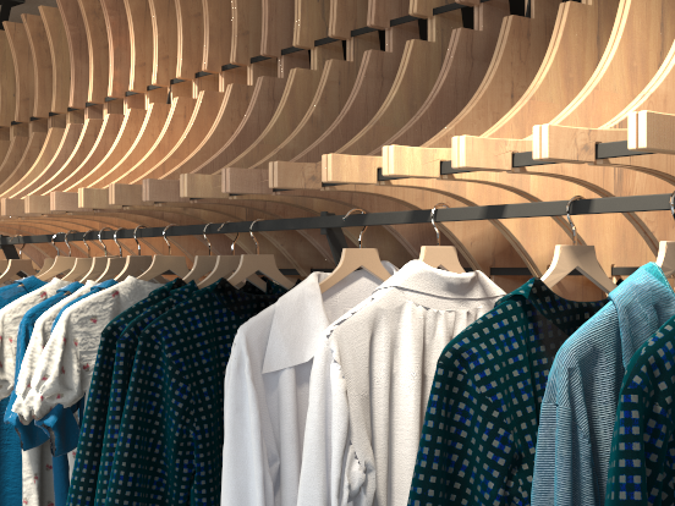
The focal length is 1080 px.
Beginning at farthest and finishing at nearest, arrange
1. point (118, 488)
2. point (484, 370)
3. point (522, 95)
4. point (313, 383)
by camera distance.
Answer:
point (522, 95), point (118, 488), point (313, 383), point (484, 370)

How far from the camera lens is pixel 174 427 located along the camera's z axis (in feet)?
7.79

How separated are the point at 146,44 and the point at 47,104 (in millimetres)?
937

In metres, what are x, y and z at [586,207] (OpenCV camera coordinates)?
(0.42, -0.08, 1.82)

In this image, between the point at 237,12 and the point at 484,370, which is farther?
the point at 237,12

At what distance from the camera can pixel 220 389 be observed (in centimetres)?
248

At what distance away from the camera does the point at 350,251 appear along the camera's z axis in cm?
226

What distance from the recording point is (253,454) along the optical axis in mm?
2068

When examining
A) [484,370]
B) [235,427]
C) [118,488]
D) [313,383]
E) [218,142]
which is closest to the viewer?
[484,370]

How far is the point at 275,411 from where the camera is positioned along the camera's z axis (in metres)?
2.16

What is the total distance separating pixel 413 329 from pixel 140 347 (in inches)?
26.8

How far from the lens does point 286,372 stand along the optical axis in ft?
7.00

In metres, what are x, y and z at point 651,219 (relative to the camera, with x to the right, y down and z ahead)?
(0.64, -0.07, 2.20)

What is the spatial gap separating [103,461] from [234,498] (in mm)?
474

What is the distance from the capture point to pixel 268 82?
3.62 metres

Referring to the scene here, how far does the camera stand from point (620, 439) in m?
1.39

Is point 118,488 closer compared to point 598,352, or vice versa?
point 598,352

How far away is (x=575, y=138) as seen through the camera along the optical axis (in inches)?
69.4

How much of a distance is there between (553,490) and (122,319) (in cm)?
134

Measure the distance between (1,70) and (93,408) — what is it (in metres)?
3.30

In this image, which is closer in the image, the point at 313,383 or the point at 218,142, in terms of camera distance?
the point at 313,383

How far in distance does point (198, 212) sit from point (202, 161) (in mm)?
478

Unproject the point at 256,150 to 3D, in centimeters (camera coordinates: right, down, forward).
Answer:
(-25, -32, 337)
